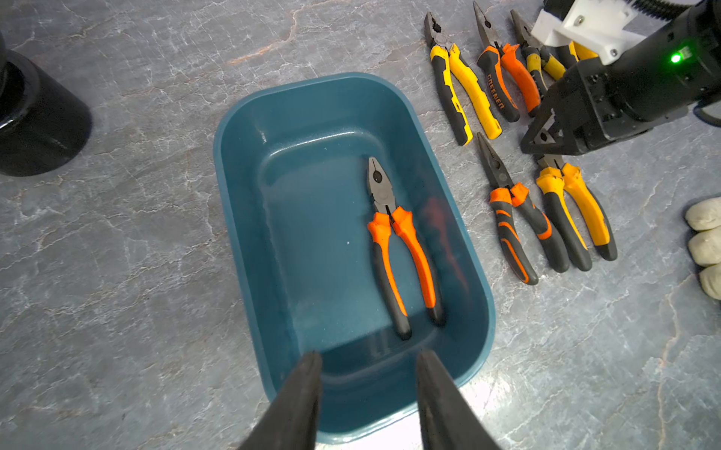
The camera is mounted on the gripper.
After a 50 cm push forward along its pointing axis, is the end effector still shy of the orange-handled pliers at (497, 55)?
A) Yes
B) No
B
Should the hand be moved left or right to match up with the orange-handled pliers at (497, 55)?
A) left
B) right
B
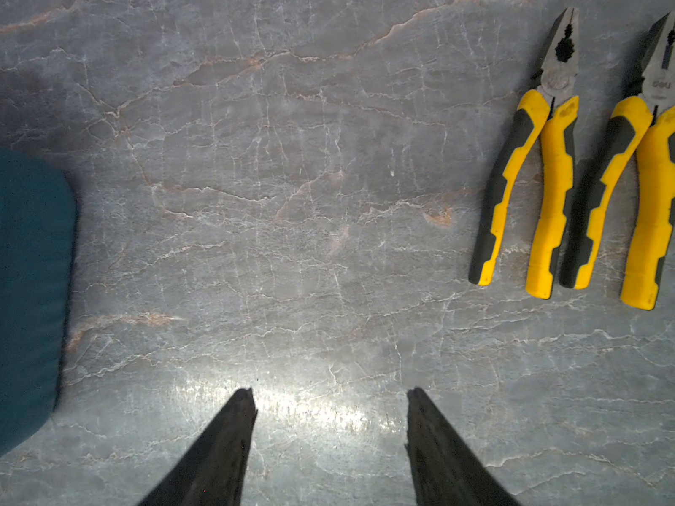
After a 6 cm push forward along its pointing axis, is the end effector still shy of the dark teal storage box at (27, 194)?
A) Yes
B) No
A
Should the hand be moved left or right to match up with the dark teal storage box?
A) left
B) right
A
